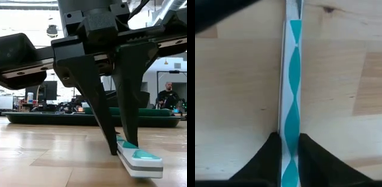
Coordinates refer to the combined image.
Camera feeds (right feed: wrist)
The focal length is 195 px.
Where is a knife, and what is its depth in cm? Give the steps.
Pixel: (291, 90)
Opposite edges: (279, 107), (300, 108)
Size in the image = sqrt((300 - 279)^2 + (108 - 107)^2) = 21 px
Physical size: about 1.1 cm
Depth = focal length * physical size / size in the image = 195 * 1.1 / 21 = 10.2 cm
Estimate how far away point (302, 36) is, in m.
0.08
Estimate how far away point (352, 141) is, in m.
0.12
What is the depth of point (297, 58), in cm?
8.8
